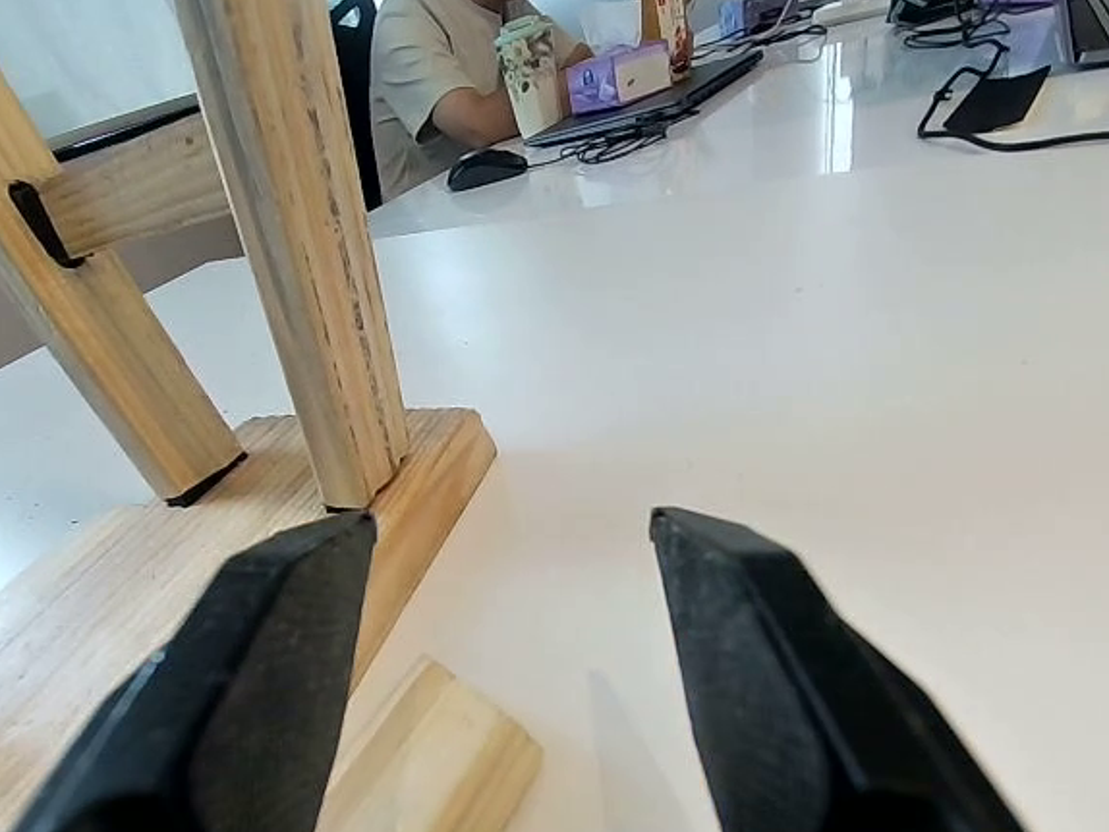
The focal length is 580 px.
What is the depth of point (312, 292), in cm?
16.1
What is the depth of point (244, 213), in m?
0.152
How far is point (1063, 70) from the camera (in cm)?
45.5
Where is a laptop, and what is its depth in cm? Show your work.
Position in the image: (713, 76)
Edges: (552, 146), (758, 63)
Size in the image = sqrt((758 - 552)^2 + (146 - 63)^2) = 222 px
Physical size ≈ 33.6 cm
Distance from the camera = focal length * physical size / size in the image = 580 * 33.6 / 222 = 87.8 cm
